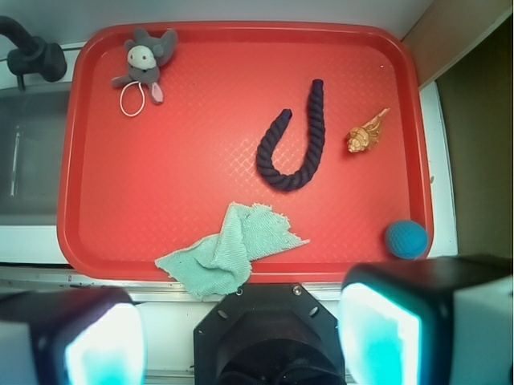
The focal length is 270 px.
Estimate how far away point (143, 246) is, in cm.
29.8
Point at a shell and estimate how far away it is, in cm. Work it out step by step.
Pixel: (365, 135)
Edges: (364, 124), (376, 142)
Apparent size = √((376 - 364)² + (142 - 124)²) = 22 px
Actual size ≈ 2.4 cm
Distance from the camera = focal length × actual size / apparent size = 270 × 2.4 / 22 = 29.5 cm
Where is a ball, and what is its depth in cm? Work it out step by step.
Pixel: (406, 237)
Edges: (385, 239), (428, 239)
Apparent size = 428 - 385 = 43 px
Actual size ≈ 4.3 cm
Distance from the camera = focal length × actual size / apparent size = 270 × 4.3 / 43 = 27.0 cm
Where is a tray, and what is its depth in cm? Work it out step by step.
Pixel: (161, 200)
Edges: (63, 152), (425, 152)
Apparent size = 425 - 63 = 362 px
Actual size ≈ 41.9 cm
Distance from the camera = focal length × actual size / apparent size = 270 × 41.9 / 362 = 31.3 cm
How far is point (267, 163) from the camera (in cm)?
29.9
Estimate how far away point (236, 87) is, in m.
0.320
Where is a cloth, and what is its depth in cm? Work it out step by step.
Pixel: (229, 249)
Edges: (180, 282), (281, 215)
Apparent size = √((281 - 180)² + (282 - 215)²) = 121 px
Actual size ≈ 13.1 cm
Distance from the camera = focal length × actual size / apparent size = 270 × 13.1 / 121 = 29.2 cm
